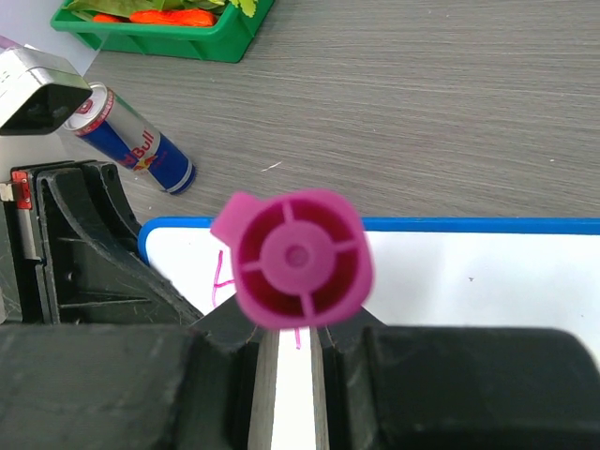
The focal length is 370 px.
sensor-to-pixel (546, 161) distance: 29.5 cm
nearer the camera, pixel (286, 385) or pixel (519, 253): Pixel (519, 253)
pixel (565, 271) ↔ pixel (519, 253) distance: 1.9 cm
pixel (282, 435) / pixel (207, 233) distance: 13.3 cm
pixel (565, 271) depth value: 14.8 cm
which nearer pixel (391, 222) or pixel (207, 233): Pixel (391, 222)
